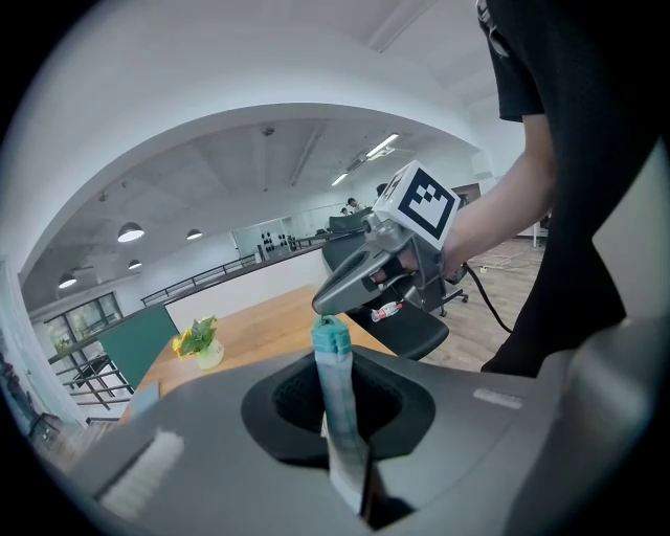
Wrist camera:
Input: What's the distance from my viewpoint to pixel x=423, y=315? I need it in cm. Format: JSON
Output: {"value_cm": 88.1}
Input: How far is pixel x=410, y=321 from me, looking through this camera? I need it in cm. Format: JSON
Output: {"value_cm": 86.8}
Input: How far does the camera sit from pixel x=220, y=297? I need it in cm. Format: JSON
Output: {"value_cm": 82.9}
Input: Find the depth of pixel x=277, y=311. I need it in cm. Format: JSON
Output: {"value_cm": 75.3}
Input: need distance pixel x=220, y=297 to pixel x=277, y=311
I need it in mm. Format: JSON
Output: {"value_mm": 419}
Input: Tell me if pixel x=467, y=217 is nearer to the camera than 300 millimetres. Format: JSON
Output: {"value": true}
